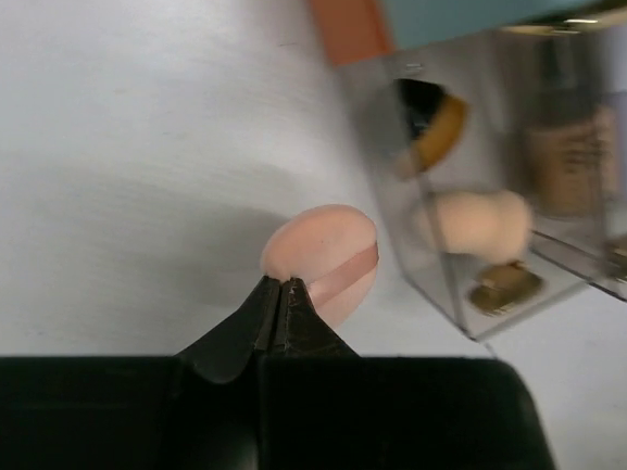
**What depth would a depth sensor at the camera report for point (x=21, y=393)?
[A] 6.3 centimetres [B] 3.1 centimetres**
[B]

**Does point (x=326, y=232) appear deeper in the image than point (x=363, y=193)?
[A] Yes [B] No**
[B]

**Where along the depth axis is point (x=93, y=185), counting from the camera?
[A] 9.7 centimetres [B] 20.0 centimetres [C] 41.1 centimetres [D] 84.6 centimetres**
[B]

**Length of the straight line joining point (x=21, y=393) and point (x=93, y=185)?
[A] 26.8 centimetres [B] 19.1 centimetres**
[B]

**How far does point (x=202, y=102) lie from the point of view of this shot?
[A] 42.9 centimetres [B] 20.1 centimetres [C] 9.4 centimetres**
[B]

